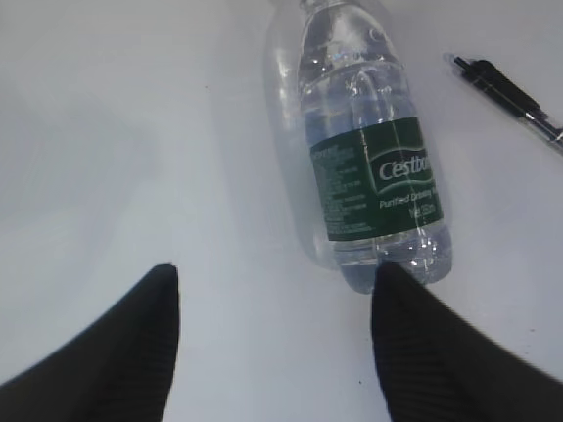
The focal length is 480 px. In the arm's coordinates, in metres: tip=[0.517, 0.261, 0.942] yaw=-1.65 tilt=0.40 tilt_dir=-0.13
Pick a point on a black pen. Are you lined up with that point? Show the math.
Black pen: at (480, 73)
Spot straight below the gripper: (264, 232)
Gap right in the image ≈ 0.127 m
Gap up in the image ≈ 0.095 m
Image right, in the arm's axes = (cos(yaw), sin(yaw)) = (cos(-1.65), sin(-1.65)) = (-0.079, -0.997)
Image up, in the arm's axes = (-sin(yaw), cos(yaw)) = (0.997, -0.079)
Move = gap right · image right + gap up · image up = 0.127 · (-0.079, -0.997) + 0.095 · (0.997, -0.079) = (0.085, -0.134) m
Goal = tip + move = (0.517, 0.261) + (0.085, -0.134) = (0.602, 0.127) m
Length of the move = √(0.085² + (-0.134)²) = 0.159 m
Lined up (within 0.02 m)? 0.159 ≥ 0.02, so no
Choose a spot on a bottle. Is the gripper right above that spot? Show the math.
Bottle: at (382, 211)
Spot straight below the gripper: (264, 232)
Gap right in the image ≈ 0.056 m
Gap up in the image ≈ 0.015 m
Image right, in the arm's axes = (cos(yaw), sin(yaw)) = (cos(-1.65), sin(-1.65)) = (-0.079, -0.997)
Image up, in the arm's axes = (-sin(yaw), cos(yaw)) = (0.997, -0.079)
Move = gap right · image right + gap up · image up = 0.056 · (-0.079, -0.997) + 0.015 · (0.997, -0.079) = (0.011, -0.057) m
Goal = tip + move = (0.517, 0.261) + (0.011, -0.057) = (0.528, 0.204) m
Length of the move = √(0.011² + (-0.057)²) = 0.058 m
Lined up (within 0.02 m)? 0.058 ≥ 0.02, so no
